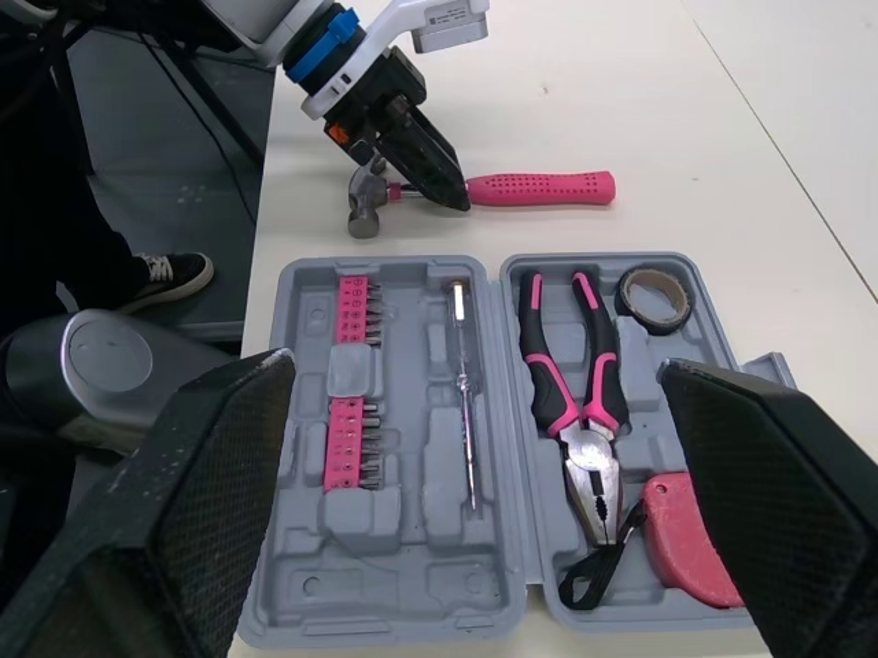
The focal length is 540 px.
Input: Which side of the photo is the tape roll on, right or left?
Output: right
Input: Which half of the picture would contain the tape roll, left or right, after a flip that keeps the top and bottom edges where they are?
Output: left
